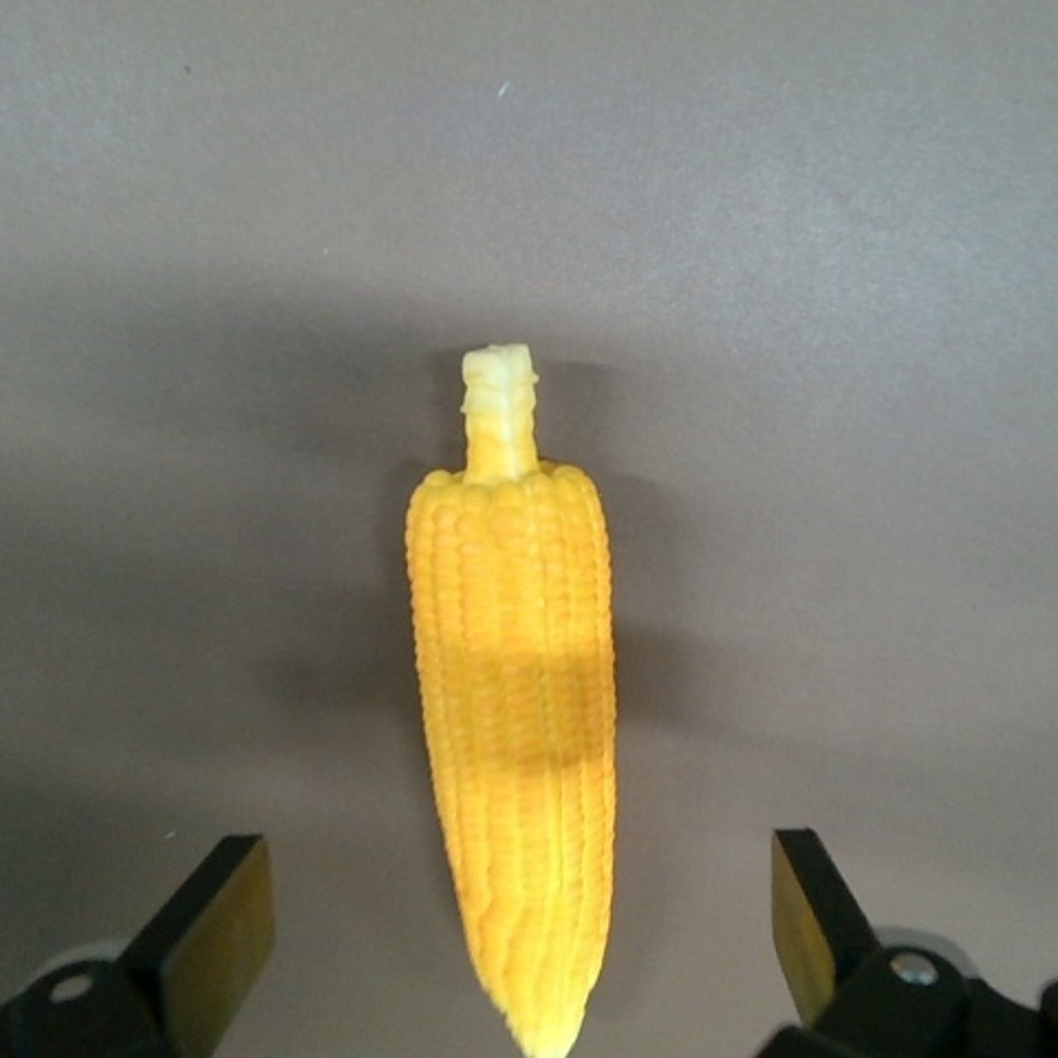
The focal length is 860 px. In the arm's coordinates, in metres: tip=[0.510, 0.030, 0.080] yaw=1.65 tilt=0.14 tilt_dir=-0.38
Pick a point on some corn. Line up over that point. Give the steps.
Corn: pixel (512, 686)
Going straight down, the gripper lands at: (543, 747)
Gap right in the image ~ -0.007 m
Gap up in the image ~ 0.016 m
Image right, in the arm's axes = (cos(yaw), sin(yaw)) = (cos(1.65), sin(1.65)) = (-0.079, 0.997)
Image up, in the arm's axes = (-sin(yaw), cos(yaw)) = (-0.997, -0.079)
Move = gap right * image right + gap up * image up = -0.007 * (-0.079, 0.997) + 0.016 * (-0.997, -0.079) = (-0.015, -0.008) m
New position = tip + move = (0.510, 0.030) + (-0.015, -0.008) = (0.495, 0.022) m
Length of the move = sqrt((-0.015)**2 + (-0.008)**2) = 0.017 m
Lined up before the move (within 0.02 m)? 0.017 < 0.02, so yes
